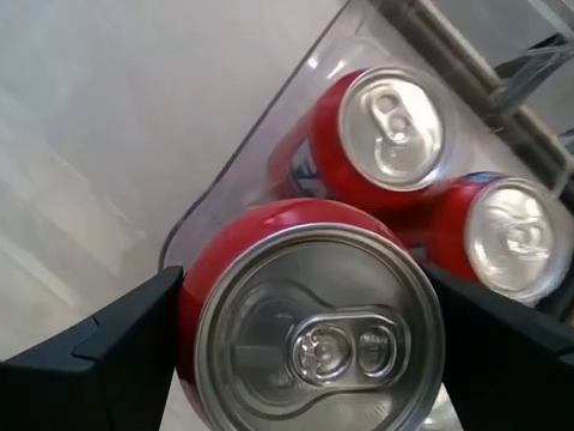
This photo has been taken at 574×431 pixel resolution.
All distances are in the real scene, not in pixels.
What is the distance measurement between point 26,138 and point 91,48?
73 mm

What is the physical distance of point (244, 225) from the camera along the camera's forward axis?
0.301 feet

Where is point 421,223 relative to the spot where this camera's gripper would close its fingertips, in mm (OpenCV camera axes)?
(58, -15, 74)

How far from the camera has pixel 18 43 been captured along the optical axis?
0.785ft

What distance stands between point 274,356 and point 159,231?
0.192 m

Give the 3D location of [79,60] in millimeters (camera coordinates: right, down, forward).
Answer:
(-138, -103, 249)

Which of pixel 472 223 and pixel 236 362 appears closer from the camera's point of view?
pixel 236 362

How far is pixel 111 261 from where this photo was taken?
0.246 meters

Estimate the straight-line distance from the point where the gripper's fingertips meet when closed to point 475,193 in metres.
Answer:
0.098

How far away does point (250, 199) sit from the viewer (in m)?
0.272

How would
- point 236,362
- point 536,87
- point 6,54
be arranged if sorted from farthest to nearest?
point 536,87 > point 6,54 > point 236,362

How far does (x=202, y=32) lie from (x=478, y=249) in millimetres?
228

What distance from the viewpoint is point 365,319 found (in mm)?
86

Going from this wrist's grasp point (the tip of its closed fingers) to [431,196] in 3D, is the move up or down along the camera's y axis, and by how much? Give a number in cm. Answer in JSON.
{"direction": "up", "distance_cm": 2.7}

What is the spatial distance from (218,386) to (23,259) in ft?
0.703

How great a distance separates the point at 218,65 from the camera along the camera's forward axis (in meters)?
0.274

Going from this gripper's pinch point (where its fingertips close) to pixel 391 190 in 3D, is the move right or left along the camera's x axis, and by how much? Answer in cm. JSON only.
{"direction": "right", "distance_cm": 3.7}

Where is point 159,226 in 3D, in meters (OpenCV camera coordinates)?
(-0.086, 0.008, 0.256)

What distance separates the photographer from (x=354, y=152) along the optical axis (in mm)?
156

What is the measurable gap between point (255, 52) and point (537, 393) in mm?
271

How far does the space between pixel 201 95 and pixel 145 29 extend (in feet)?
0.193

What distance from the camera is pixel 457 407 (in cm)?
8.8

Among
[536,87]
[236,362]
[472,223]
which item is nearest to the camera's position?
[236,362]

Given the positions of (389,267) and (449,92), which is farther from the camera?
(449,92)

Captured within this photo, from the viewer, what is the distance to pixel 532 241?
0.565ft

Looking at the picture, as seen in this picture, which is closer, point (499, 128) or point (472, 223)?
point (472, 223)

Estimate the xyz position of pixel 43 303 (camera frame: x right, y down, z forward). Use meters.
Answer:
(-0.153, 0.055, 0.234)
